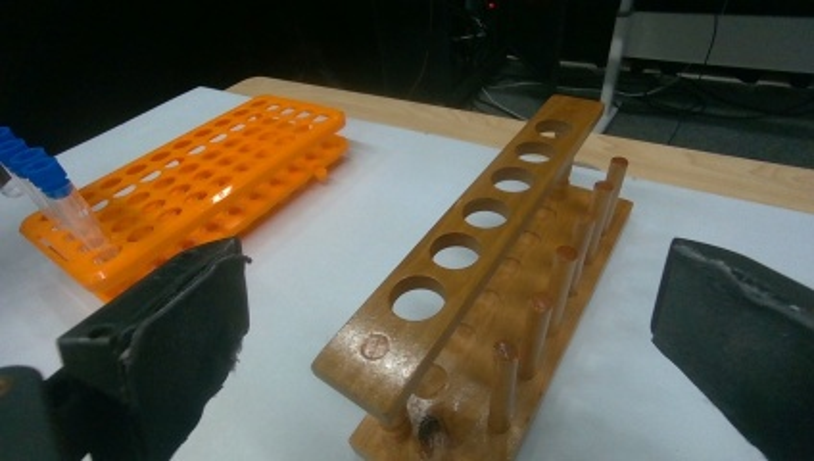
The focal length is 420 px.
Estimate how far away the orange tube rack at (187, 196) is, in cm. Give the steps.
True span: about 23.8 cm
Edge pixels: (57, 264), (341, 115)
Apparent span = sqrt((341 - 57)^2 + (264 - 115)^2) = 321 px
Distance = focal length * true span / apparent span = 420 * 23.8 / 321 = 31.1 cm
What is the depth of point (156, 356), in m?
0.060
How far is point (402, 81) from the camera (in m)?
1.619
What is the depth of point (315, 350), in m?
0.253
